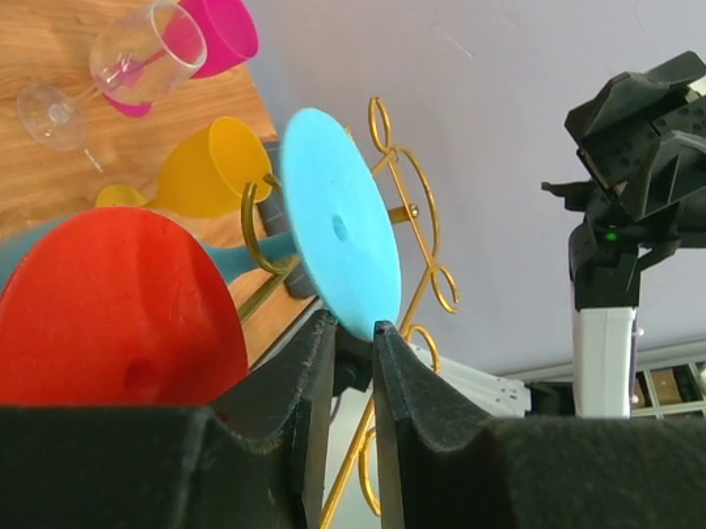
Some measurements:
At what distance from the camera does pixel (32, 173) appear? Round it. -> It's 18 inches away.
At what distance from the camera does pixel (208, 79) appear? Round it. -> It's 29 inches away.
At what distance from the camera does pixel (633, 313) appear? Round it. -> It's 19 inches away.
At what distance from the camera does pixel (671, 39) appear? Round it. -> It's 26 inches away.
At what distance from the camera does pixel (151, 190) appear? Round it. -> It's 23 inches away.
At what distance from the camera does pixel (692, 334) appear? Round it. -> It's 31 inches away.
